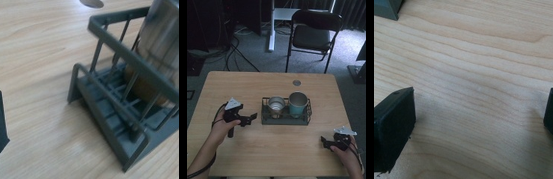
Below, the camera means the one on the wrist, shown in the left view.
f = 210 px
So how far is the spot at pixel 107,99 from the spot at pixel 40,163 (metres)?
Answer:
0.084 m
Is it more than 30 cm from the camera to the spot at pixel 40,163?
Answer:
nope
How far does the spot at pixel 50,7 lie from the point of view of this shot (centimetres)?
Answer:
37.1 cm
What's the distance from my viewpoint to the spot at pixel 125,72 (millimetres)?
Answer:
208 mm
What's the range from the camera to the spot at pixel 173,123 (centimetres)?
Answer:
22.2 cm
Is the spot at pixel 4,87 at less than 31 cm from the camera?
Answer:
yep
